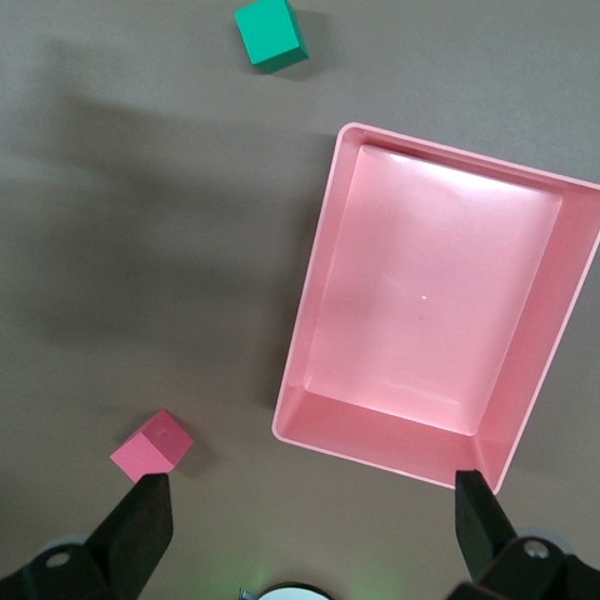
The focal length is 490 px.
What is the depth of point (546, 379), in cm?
55.3
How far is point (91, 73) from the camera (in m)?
0.523
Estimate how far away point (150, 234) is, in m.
0.566
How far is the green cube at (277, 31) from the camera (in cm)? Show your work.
True size ≈ 5.3 cm
Opposite edges: (245, 43), (298, 24)
Size in pixels = √((298 - 245)² + (43 - 24)²) = 56 px
Distance from the camera = focal length · true size / size in pixels = 490 · 5.3 / 56 = 46.4 cm
